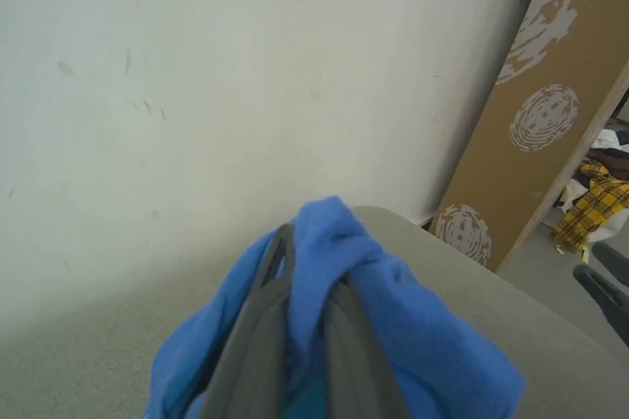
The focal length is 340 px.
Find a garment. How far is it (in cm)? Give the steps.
Pixel: (613, 195)
Edge pixels: (570, 250), (615, 177)
Size in the image = sqrt((615 - 570)^2 + (250 - 177)^2) = 86 px
Actual size: about 29.2 cm
Distance = focal length * actual size / size in the image = 340 * 29.2 / 86 = 115.4 cm
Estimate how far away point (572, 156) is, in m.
0.786
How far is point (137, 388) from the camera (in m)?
0.317
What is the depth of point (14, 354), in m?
0.334
